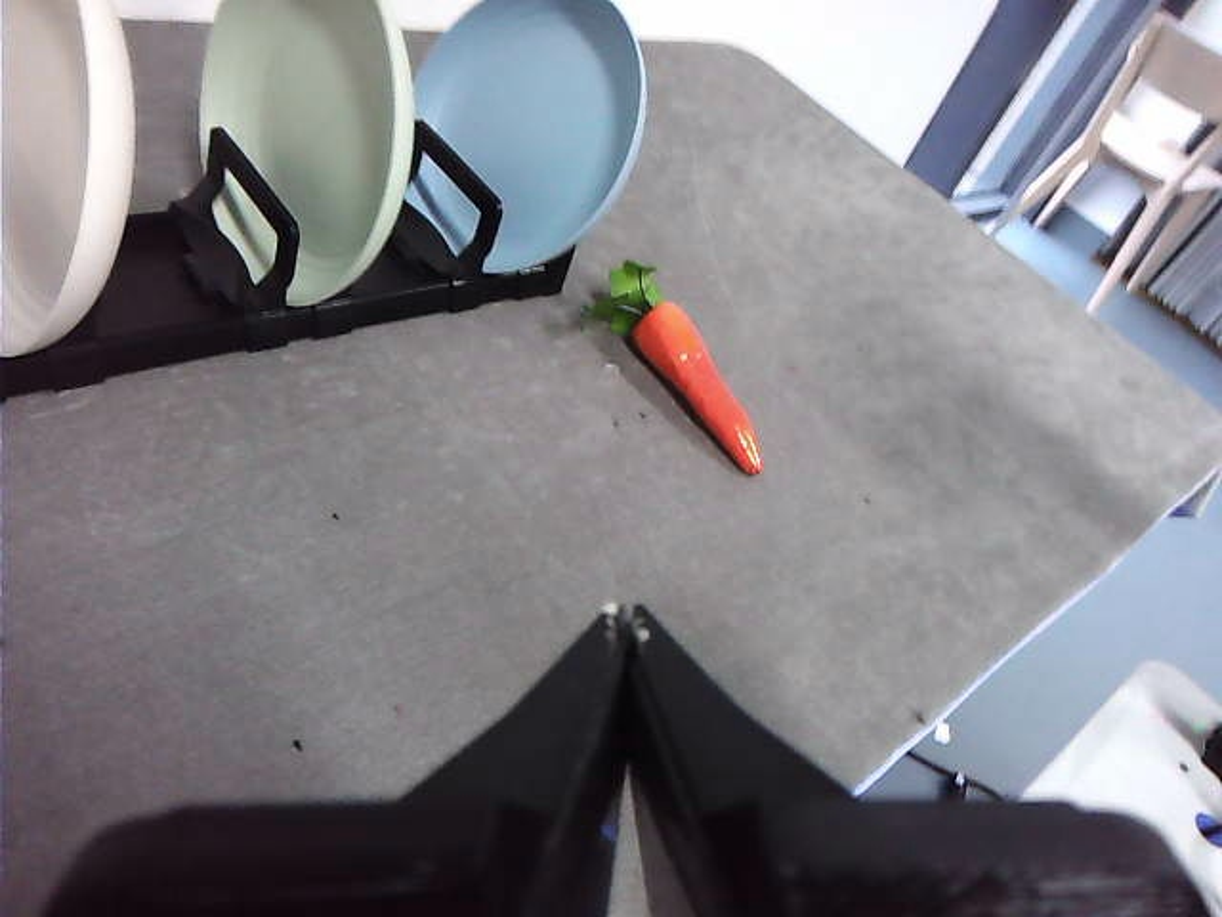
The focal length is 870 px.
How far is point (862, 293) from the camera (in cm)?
80.6
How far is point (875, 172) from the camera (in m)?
1.016
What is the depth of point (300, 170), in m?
0.524
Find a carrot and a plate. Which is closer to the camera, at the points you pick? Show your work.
Carrot: pixel (663, 333), depth ≈ 60.3 cm
Plate: pixel (308, 77), depth ≈ 50.4 cm
Comparison: 50.4 < 60.3
Closer to the camera: plate
